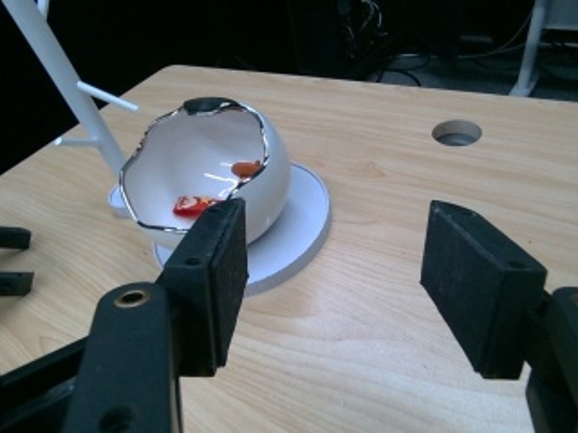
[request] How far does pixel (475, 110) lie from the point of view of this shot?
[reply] I'd say 426mm.
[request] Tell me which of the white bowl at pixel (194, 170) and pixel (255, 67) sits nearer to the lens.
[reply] The white bowl at pixel (194, 170) is closer.
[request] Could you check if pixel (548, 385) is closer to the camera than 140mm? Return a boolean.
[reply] True
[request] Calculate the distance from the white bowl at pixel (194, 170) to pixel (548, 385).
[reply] Best guess: 340mm.
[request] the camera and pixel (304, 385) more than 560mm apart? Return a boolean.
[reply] False
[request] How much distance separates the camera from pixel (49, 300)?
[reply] Approximately 364mm.
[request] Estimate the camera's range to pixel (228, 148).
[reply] About 364mm.
